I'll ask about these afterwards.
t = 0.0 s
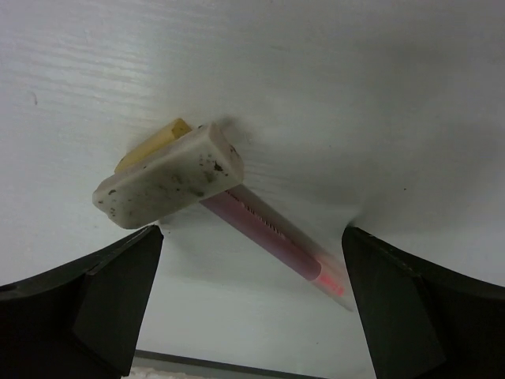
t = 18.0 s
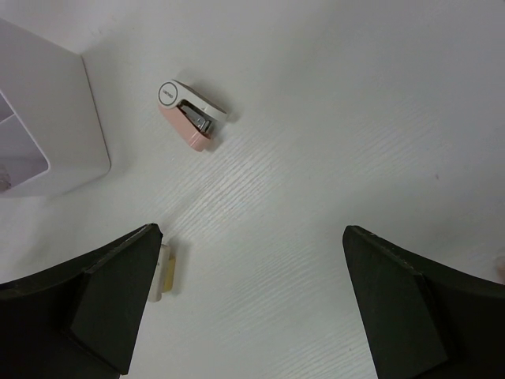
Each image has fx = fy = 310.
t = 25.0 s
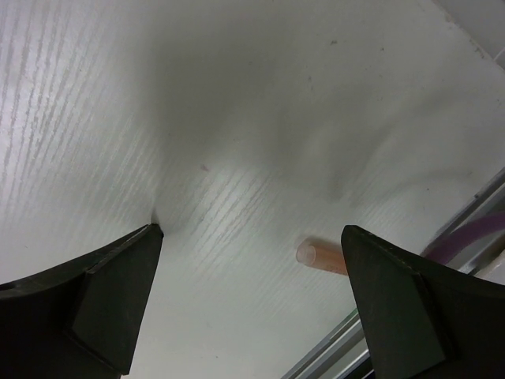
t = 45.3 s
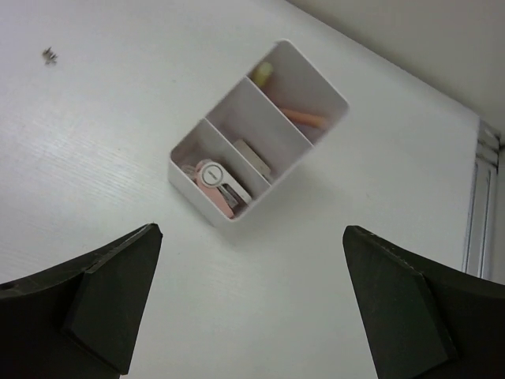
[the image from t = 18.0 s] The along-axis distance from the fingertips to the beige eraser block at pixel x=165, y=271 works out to 2.0 in.
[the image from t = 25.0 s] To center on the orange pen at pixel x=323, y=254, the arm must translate right.
